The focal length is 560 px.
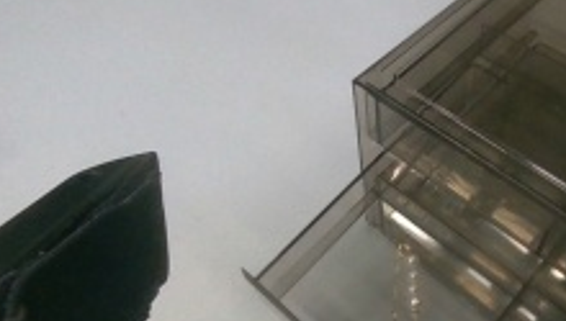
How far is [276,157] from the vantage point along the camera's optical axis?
1.021ft

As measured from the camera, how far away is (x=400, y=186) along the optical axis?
0.711ft

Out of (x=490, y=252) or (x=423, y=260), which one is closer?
(x=490, y=252)

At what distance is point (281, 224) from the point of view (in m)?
0.286

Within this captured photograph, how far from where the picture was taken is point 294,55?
0.356 m

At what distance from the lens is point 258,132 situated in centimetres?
32.4

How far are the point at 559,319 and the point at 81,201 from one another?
0.539 ft

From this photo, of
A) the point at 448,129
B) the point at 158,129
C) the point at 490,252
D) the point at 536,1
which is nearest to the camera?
the point at 448,129

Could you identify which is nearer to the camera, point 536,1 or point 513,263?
point 513,263

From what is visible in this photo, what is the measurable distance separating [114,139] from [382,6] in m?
0.188

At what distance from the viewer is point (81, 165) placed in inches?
13.06

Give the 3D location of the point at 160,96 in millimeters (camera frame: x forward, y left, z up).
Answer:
(354, 71, 39)

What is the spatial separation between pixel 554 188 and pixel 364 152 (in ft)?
0.278

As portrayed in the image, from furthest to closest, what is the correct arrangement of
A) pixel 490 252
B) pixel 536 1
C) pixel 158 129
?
pixel 158 129 > pixel 536 1 > pixel 490 252

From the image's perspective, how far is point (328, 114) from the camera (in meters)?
0.323

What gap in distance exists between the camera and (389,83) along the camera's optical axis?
0.191 metres

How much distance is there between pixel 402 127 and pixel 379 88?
0.051 feet

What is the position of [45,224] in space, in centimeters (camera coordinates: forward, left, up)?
(7.0, 2.7, -0.7)

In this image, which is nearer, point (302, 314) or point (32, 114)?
point (302, 314)

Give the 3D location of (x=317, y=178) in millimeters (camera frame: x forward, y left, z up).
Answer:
(299, -20, -10)

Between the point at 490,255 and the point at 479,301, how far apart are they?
44 millimetres

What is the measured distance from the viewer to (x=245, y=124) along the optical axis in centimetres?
32.9

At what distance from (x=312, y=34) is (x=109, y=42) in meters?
0.134
